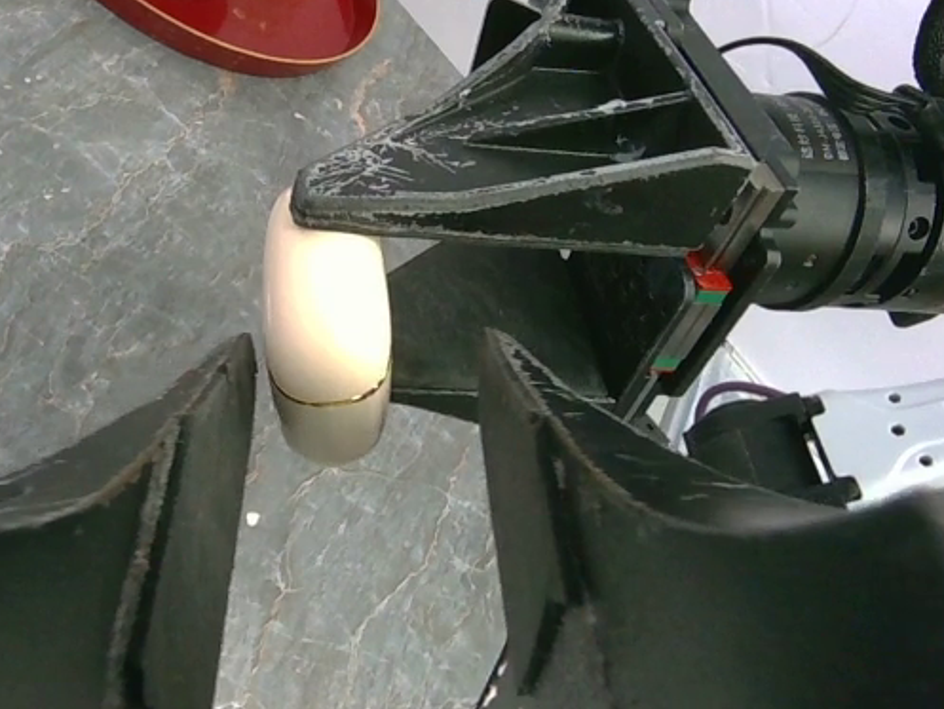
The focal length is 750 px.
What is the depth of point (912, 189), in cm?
17.9
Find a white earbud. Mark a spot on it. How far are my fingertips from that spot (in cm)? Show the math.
Where the fingertips would meet: at (367, 352), depth ≈ 14.9 cm
White earbud: at (323, 276), depth ≈ 12.7 cm
Forward = object depth − fingertip depth = 12.7 − 14.9 = -2.2 cm
Right of the fingertips ≈ -0.7 cm
Down from the fingertips ≈ -1.6 cm
Distance = √(forward² + right² + down²) = √((-2.2)² + (-0.7)² + (-1.6)²) = 2.8 cm
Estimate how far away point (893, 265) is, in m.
0.183
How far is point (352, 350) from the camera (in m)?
0.124
